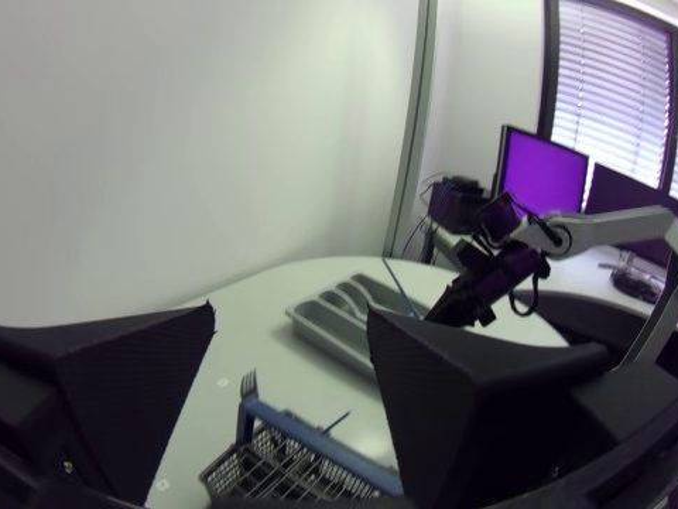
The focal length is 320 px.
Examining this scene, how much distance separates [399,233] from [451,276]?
0.780 feet

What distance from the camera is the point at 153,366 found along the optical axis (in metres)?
0.07

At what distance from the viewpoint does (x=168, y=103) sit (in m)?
0.52

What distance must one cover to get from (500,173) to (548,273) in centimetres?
93.1

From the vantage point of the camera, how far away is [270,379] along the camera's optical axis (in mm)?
556

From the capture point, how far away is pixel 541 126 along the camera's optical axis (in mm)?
1787

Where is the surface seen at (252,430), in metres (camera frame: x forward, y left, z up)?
(0.296, 0.088, -0.189)

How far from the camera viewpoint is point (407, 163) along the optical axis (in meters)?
1.01

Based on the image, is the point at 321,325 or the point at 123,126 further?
the point at 321,325

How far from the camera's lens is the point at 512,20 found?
1.56 metres

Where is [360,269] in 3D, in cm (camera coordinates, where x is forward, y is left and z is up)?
(102.6, -7.0, -4.8)

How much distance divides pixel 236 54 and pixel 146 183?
35.4cm

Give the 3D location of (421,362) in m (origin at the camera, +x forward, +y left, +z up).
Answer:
(0.064, -0.018, -0.023)

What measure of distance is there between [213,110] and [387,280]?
2.240ft

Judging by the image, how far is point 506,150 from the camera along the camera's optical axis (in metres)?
1.13

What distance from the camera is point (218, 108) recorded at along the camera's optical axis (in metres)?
0.62

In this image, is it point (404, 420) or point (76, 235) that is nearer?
point (404, 420)

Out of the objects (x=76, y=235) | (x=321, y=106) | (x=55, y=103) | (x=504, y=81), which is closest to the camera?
(x=55, y=103)

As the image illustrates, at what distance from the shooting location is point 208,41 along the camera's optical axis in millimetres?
525

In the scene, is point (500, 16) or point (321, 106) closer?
point (321, 106)

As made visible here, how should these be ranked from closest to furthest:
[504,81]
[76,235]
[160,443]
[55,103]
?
[160,443] → [55,103] → [76,235] → [504,81]

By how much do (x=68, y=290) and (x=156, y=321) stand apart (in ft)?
2.03

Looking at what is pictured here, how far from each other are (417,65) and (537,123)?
146.5 centimetres
